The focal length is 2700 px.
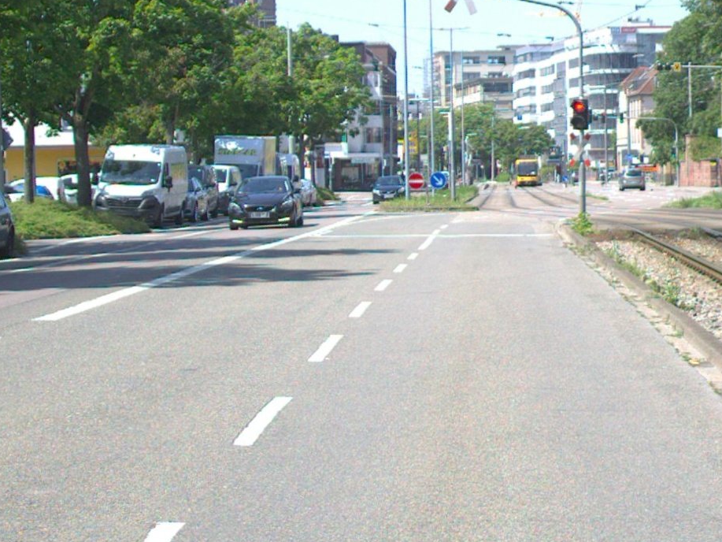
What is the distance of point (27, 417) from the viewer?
16061 mm

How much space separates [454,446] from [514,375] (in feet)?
15.6

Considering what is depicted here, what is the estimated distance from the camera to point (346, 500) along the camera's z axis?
39.9 ft

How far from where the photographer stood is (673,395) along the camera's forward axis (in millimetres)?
17513

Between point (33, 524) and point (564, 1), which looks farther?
point (564, 1)

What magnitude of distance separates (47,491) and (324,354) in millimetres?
8672

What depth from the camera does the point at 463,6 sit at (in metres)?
63.7

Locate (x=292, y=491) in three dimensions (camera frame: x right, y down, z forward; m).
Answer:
(-0.32, 1.01, 12.55)

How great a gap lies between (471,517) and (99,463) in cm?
277

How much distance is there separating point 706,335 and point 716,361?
2.63 metres

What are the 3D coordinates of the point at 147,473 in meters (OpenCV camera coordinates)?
(-1.04, 0.98, 13.26)

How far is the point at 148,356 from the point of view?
21.0 m

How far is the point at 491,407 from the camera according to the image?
16.7 meters

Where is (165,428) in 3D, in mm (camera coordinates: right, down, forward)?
(-1112, 888, 15481)

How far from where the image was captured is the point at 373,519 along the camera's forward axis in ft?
37.3

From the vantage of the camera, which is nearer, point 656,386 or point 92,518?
point 92,518

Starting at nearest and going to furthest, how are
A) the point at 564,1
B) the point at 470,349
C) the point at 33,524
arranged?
the point at 33,524, the point at 470,349, the point at 564,1

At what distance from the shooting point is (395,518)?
37.9 ft

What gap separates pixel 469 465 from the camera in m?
13.5

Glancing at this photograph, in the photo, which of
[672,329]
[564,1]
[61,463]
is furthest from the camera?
[564,1]

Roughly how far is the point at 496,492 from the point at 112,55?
64830 millimetres

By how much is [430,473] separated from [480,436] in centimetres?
176
